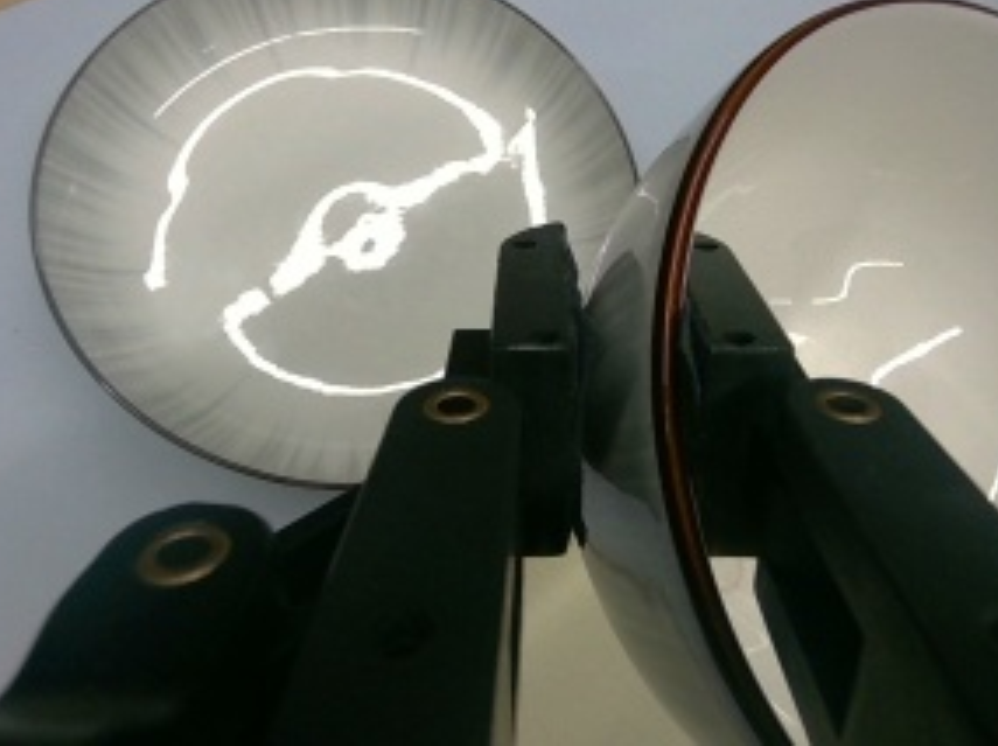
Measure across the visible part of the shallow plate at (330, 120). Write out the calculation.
Physical span ≈ 17.7 cm
Edges: (105, 385), (500, 3)
Span in pixels = √((500 - 105)² + (385 - 3)²) = 549 px
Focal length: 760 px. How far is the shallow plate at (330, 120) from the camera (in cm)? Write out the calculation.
Depth = focal length · physical span / span in pixels = 760 · 17.7 / 549 = 24.5 cm
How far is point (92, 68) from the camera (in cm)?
22.8
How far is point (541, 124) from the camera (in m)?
0.27
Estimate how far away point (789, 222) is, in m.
0.12
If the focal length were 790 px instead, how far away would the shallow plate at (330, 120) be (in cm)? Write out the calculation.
Depth = focal length · physical span / span in pixels = 790 · 17.7 / 549 = 25.5 cm
